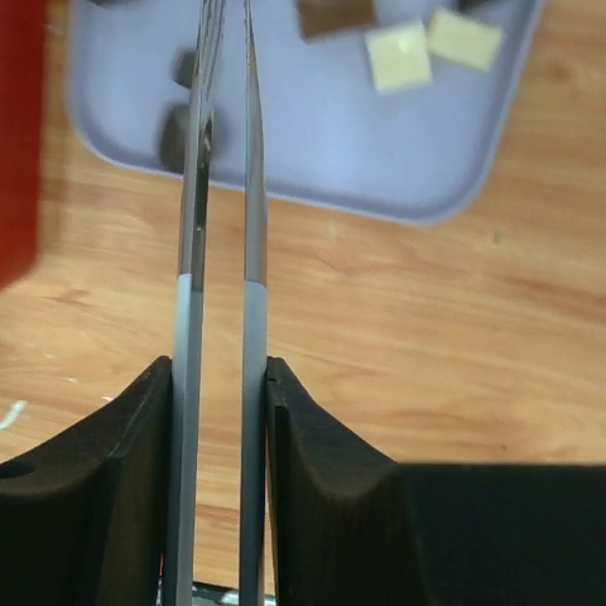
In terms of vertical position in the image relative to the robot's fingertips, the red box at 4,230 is further up.
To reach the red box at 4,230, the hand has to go left.
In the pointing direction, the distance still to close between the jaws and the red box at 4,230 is 4.9 inches.
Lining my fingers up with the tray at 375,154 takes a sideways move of 3.0 inches right.
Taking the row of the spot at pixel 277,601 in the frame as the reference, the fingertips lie above it.
